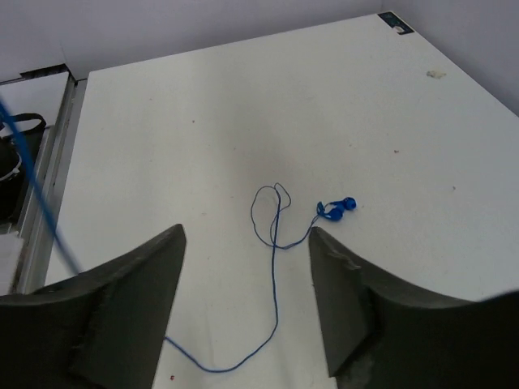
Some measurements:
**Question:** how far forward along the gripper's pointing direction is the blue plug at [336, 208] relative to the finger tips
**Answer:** Around 16.1 cm

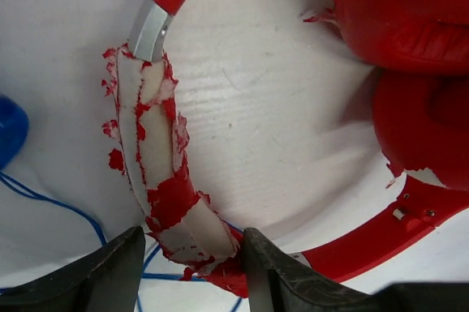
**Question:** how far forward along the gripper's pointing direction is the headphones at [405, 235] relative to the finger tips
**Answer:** Around 0.6 cm

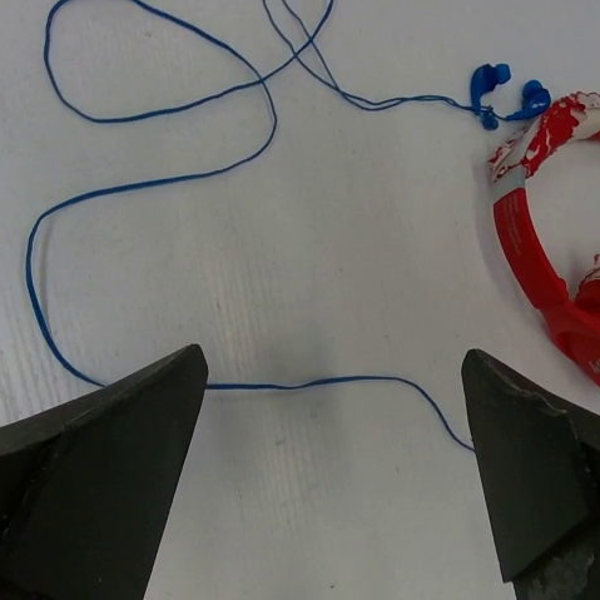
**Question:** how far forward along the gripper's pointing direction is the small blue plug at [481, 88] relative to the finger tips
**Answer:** Around 21.0 cm

